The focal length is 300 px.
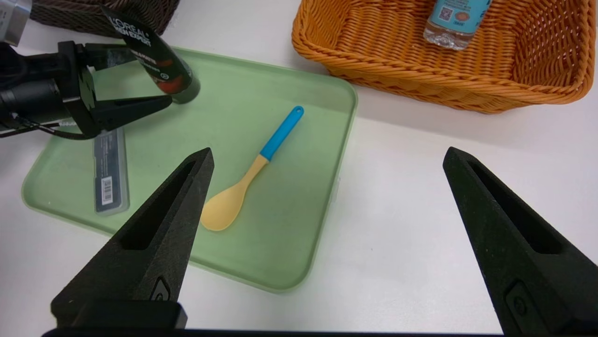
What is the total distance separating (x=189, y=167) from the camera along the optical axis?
105 millimetres

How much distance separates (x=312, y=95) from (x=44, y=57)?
0.285 m

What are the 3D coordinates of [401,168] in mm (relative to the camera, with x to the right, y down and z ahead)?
(117, -3, 355)

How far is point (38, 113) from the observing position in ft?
0.967

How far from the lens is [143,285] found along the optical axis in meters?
0.065

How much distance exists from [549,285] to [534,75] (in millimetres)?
365

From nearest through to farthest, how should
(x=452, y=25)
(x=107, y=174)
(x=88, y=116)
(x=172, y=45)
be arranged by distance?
1. (x=88, y=116)
2. (x=452, y=25)
3. (x=107, y=174)
4. (x=172, y=45)

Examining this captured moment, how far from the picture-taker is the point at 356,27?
1.375ft

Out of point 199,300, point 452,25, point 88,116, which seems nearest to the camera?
point 88,116

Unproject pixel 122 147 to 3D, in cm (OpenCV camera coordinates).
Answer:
(-23.2, -3.0, 39.2)

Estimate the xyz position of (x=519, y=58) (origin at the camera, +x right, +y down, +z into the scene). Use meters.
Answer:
(0.270, -0.139, 0.372)

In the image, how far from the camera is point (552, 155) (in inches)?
13.51

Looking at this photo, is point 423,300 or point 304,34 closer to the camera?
point 423,300

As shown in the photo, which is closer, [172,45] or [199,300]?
[199,300]

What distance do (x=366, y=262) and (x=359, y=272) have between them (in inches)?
0.48

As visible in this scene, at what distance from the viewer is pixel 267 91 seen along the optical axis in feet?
1.337

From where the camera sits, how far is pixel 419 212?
0.335 m

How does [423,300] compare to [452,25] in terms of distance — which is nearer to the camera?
[423,300]

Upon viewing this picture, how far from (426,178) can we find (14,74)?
427mm

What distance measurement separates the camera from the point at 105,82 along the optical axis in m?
0.441

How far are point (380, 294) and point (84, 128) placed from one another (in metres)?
0.342

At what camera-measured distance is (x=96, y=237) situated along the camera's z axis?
36.1cm

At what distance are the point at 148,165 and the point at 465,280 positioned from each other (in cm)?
38.8
